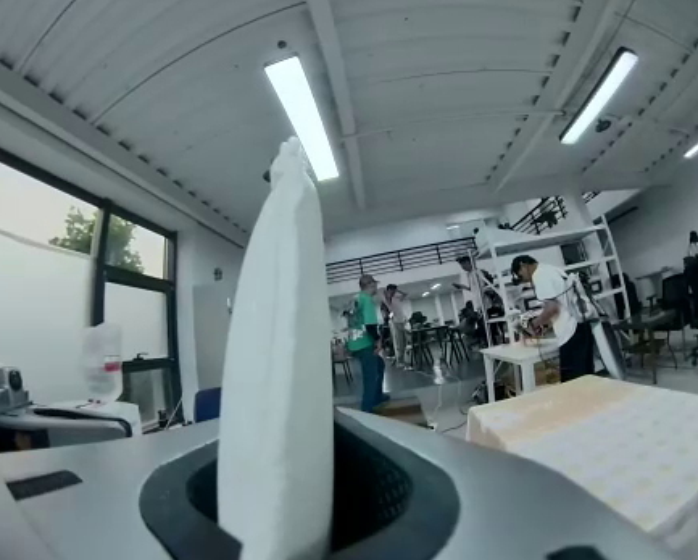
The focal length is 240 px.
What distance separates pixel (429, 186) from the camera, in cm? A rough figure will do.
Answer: 317 cm
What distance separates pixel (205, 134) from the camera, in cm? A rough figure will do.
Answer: 159 cm
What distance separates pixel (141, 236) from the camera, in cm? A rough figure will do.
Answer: 187 cm
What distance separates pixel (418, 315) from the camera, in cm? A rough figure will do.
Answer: 464 cm
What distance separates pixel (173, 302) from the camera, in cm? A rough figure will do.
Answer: 214 cm
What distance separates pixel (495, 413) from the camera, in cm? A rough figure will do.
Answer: 77 cm
